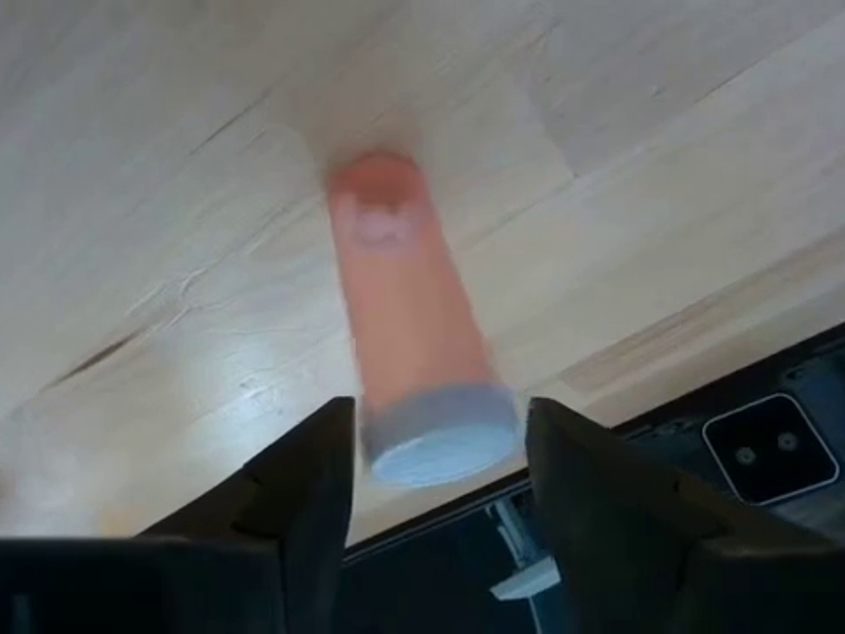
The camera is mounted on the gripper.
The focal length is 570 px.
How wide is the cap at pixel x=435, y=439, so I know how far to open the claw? About 26 mm.
